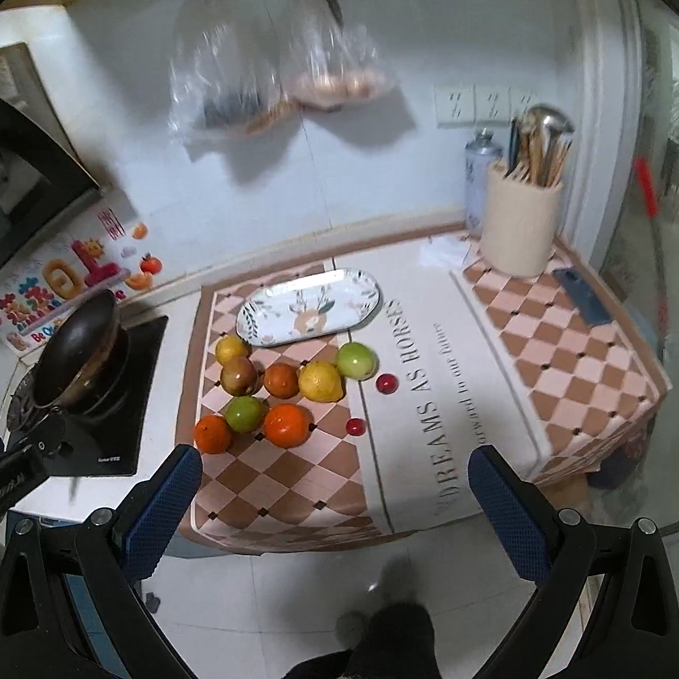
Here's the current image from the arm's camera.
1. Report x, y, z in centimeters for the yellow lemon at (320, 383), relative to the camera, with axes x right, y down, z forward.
(-1.9, 4.0, 46.0)
